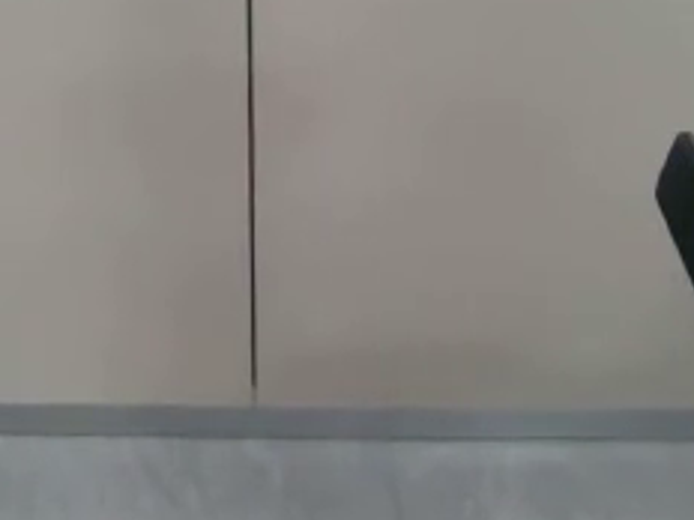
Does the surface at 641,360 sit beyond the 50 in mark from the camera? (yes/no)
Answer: no
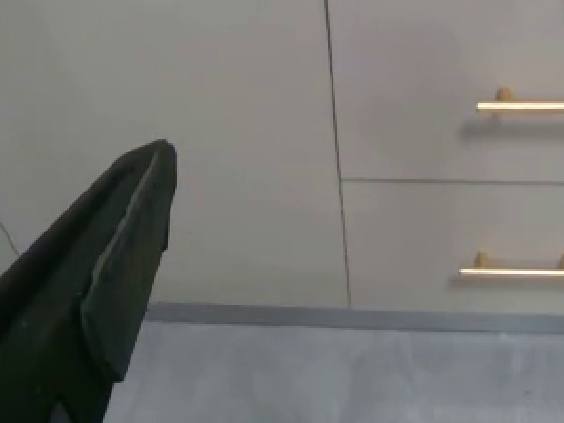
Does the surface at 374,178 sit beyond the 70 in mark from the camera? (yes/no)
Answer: no
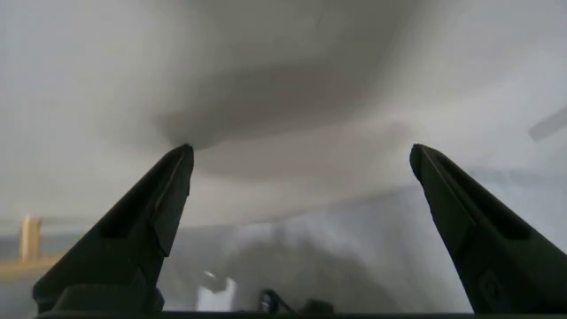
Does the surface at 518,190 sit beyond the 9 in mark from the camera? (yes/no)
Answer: yes
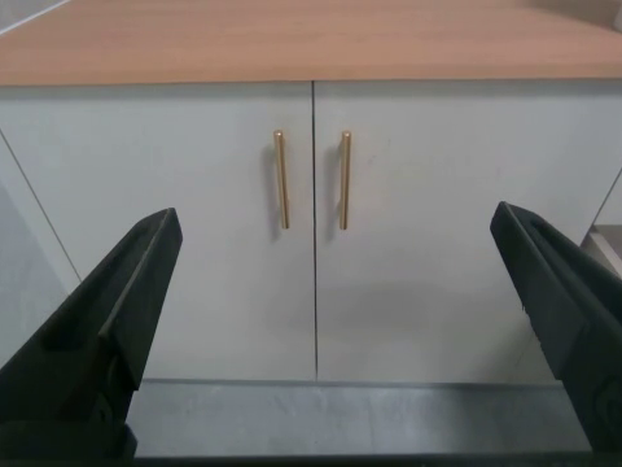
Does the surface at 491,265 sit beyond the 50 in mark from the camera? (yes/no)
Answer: no
